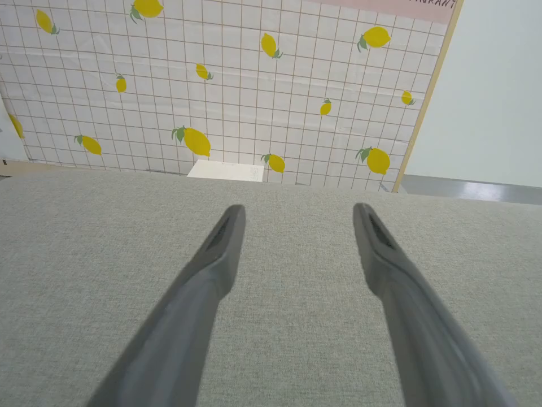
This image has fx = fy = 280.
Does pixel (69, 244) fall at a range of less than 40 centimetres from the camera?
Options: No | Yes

Yes

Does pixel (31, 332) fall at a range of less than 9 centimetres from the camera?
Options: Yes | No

No

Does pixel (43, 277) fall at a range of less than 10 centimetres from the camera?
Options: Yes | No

No

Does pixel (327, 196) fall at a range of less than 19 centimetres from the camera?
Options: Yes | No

No

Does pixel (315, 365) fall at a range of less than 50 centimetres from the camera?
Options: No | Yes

Yes

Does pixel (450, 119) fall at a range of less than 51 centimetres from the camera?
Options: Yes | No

No

